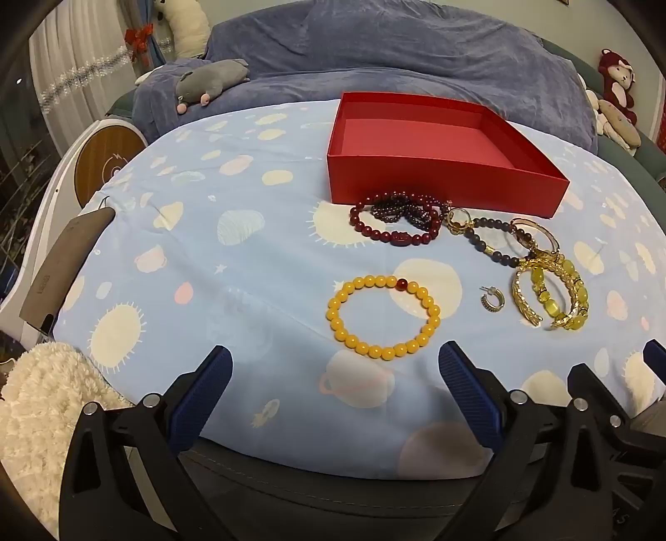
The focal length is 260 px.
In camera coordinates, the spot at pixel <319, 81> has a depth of 82.0 cm.
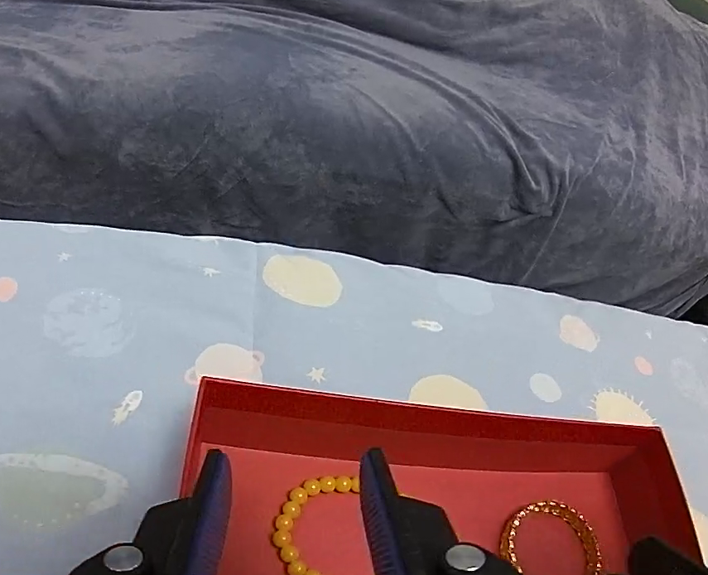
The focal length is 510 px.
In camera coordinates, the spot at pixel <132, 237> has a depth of 30.3 cm.
